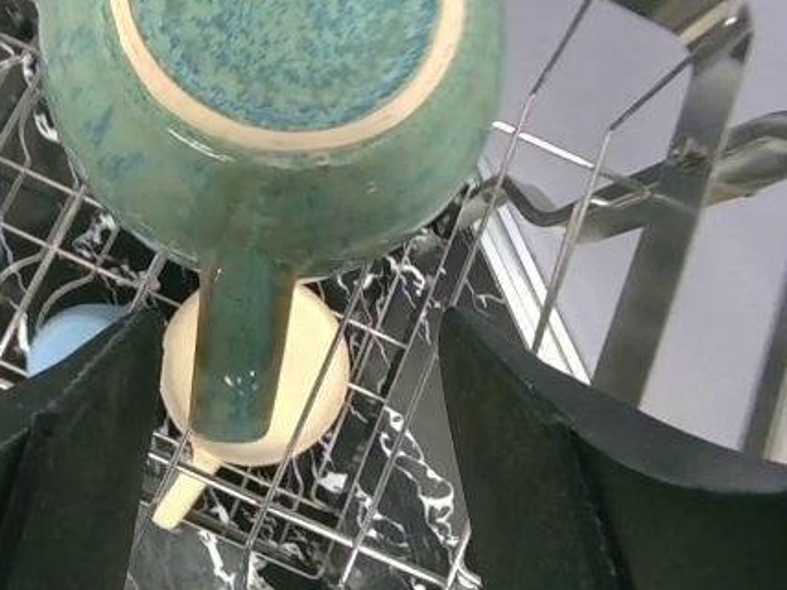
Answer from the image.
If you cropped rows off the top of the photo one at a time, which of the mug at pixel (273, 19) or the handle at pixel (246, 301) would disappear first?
The mug
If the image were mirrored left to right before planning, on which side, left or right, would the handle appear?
Right
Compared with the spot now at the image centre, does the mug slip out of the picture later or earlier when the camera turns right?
Earlier
